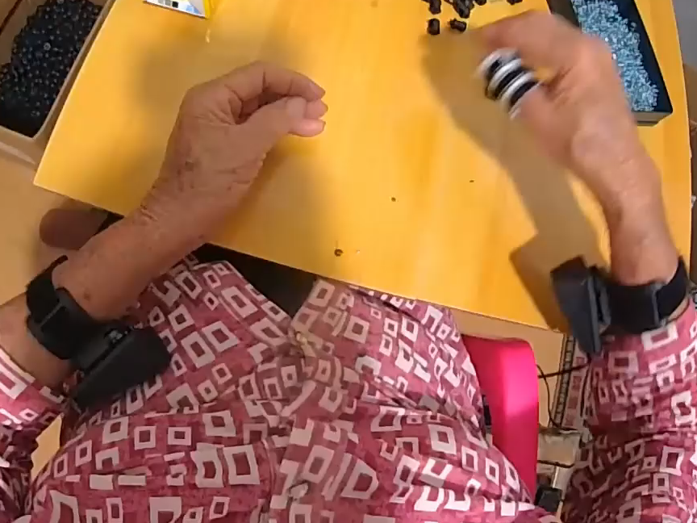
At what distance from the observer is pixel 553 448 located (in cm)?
64.4

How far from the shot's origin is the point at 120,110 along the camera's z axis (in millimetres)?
319

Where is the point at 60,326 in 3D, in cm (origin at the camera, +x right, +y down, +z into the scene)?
(-16.5, 4.4, 25.4)

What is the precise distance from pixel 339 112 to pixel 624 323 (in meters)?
0.260

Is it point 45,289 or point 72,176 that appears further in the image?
point 72,176

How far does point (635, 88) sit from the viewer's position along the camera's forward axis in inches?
16.56

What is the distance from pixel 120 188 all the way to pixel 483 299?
27.9 cm

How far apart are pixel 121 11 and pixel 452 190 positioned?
305 mm

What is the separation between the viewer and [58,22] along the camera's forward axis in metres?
0.741

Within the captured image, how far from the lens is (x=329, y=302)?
338 mm

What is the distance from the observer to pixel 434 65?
15.20 inches

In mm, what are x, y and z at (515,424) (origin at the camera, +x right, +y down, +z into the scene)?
(135, 135, 374)

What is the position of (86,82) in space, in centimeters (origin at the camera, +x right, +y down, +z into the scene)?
(-19.7, -13.0, 31.9)

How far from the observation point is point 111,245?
261mm

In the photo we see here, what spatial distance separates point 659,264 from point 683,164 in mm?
258

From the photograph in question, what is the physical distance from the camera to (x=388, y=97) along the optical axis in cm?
37.5

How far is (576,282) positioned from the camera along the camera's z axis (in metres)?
0.320

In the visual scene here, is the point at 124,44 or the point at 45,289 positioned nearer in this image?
the point at 45,289

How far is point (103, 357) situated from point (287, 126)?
7.40 inches

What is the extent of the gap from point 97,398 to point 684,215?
0.555 meters
